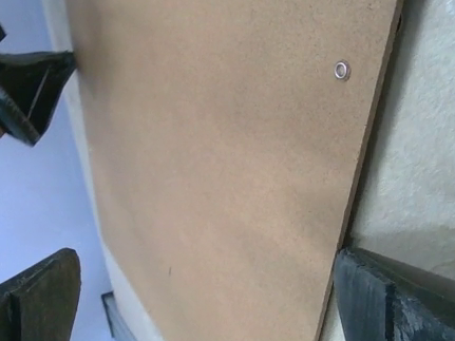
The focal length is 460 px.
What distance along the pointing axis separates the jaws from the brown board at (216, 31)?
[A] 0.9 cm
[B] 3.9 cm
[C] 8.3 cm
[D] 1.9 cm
[C] 8.3 cm
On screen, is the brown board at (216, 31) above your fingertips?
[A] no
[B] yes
[B] yes
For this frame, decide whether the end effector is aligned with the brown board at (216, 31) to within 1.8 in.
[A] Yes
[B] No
[A] Yes
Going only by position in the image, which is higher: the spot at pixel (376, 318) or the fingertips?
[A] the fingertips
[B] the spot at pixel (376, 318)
[A] the fingertips
